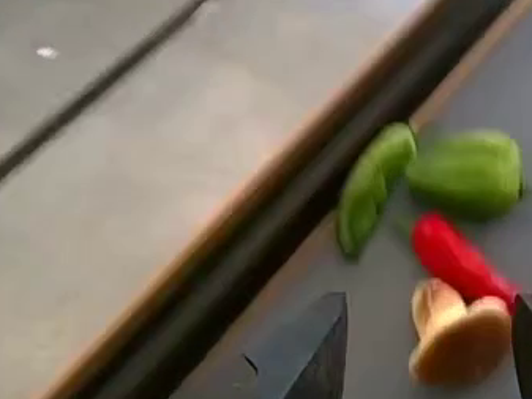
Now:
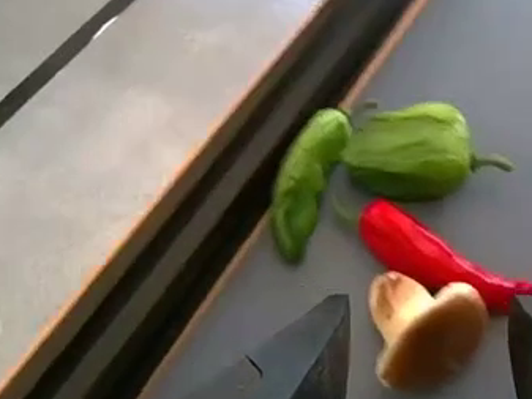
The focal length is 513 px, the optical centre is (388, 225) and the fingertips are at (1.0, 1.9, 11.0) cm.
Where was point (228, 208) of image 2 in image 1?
[300, 206]
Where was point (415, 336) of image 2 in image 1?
[446, 340]
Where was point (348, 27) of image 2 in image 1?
[441, 35]
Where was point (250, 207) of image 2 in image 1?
[319, 206]
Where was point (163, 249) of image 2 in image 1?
[240, 238]
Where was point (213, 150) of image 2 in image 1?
[293, 150]
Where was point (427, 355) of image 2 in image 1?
[455, 359]
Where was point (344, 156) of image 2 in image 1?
[407, 171]
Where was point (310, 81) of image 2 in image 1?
[395, 86]
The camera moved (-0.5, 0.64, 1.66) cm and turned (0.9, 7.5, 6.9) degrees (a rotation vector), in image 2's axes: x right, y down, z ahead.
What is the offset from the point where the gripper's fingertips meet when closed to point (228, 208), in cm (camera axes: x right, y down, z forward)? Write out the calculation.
Match in image 1: (300, 206)
Lens distortion: small
With the camera's turn undone = (300, 206) rotated by (-0.9, -7.5, -6.9) degrees = (228, 229)
Shift in y = 229 - 208 = 21 px
Pixels from centre = 229 - 225 = 4 px
Depth = (focal length * move down - pixels from centre * move ahead) / shift = (513 * 0.64 - 4 * 1.66) / 21 = (328.32 - 6.64) / 21 = 321.68 / 21 = 15.3 cm
Right of the camera = (x - centre x) * depth / focal length = (228 - 388) * 15.3 / 513 = -4.8 cm
Down from the camera = (y - centre y) * depth / focal length = (208 - 225) * 15.3 / 513 = -0.5 cm
From the fingertips = (right, down, depth) - fingertips = (-4.8, -0.5, 15.3) - (1.0, 1.9, 11.0) = (-5.8, -2.4, 4.3) cm
Between the fingers? no
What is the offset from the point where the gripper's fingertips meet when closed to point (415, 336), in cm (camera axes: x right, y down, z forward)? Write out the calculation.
Match in image 1: (446, 340)
Lens distortion: small
With the camera's turn undone = (446, 340) rotated by (-0.9, -7.5, -6.9) degrees = (393, 344)
Shift in x = 393 - 415 = -22 px
Pixels from centre = 393 - 388 = 5 px
Depth = (focal length * move right - pixels from centre * move ahead) / shift = (513 * (-0.5) - 5 * 1.66) / (-22) = (-256.5 - 8.3) / (-22) = -264.8 / (-22) = 12.0 cm
Right of the camera = (x - centre x) * depth / focal length = (415 - 388) * 12.0 / 513 = 0.6 cm
Down from the camera = (y - centre y) * depth / focal length = (336 - 225) * 12.0 / 513 = 2.6 cm
From the fingertips = (right, down, depth) - fingertips = (0.6, 2.6, 12.0) - (1.0, 1.9, 11.0) = (-0.4, 0.7, 1.0) cm
Between the fingers? maybe
